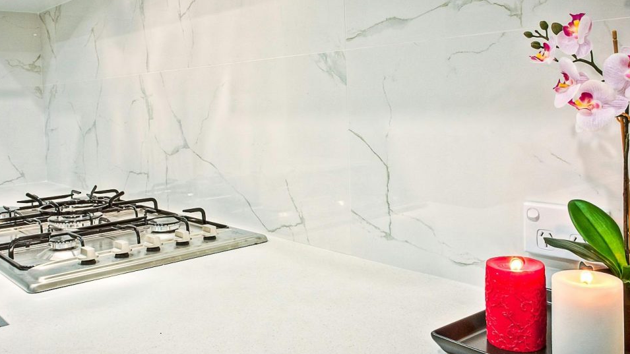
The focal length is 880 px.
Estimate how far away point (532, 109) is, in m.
1.366
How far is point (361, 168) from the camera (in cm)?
168.0
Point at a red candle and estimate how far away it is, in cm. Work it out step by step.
Pixel: (516, 303)
Edges: (512, 257), (520, 351)
Apparent size = √((520 - 512)² + (351 - 257)²) = 94 px
Real size ≈ 12.6 cm
Distance = focal length · real size / apparent size = 880 · 12.6 / 94 = 118.0 cm
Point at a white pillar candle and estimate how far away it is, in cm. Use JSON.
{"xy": [588, 327], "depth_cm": 106.0}
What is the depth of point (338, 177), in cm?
173.7
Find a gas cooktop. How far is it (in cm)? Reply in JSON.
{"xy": [87, 236], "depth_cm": 194.4}
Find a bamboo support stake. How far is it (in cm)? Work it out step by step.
Pixel: (625, 172)
Edges: (615, 29), (629, 264)
Apparent size = √((629 - 615)² + (264 - 29)²) = 235 px
Real size ≈ 31.7 cm
Distance = focal length · real size / apparent size = 880 · 31.7 / 235 = 118.7 cm
